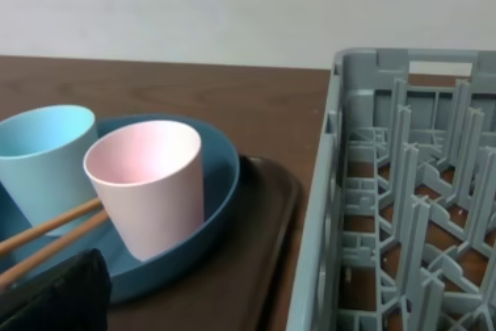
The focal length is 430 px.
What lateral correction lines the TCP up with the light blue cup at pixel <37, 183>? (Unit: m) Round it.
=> Roughly 0.18 metres to the left for the light blue cup at pixel <37, 183>.
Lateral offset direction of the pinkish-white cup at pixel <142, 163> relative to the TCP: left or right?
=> From what I can see, left.
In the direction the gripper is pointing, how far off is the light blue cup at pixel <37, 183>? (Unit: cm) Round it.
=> Estimated 17 centimetres.
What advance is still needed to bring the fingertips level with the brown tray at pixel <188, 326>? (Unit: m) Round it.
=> Approximately 0.12 metres.
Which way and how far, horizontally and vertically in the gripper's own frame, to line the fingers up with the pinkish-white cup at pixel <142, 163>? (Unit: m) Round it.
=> The alignment correction needed for the pinkish-white cup at pixel <142, 163> in the gripper's frame is 0.12 metres to the left and 0.08 metres down.
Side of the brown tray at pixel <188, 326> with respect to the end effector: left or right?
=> Left for the brown tray at pixel <188, 326>.
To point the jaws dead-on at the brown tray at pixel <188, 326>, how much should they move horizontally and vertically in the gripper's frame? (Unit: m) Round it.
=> Aligning the claw with the brown tray at pixel <188, 326> in the end effector's frame takes 0.08 metres to the left and 0.16 metres down.
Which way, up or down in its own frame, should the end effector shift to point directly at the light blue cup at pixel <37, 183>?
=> In the gripper's own frame, pointing straight at the light blue cup at pixel <37, 183> requires the gripper to move down.
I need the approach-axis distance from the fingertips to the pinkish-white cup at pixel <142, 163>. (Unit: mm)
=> Roughly 203 millimetres ahead of the tips.
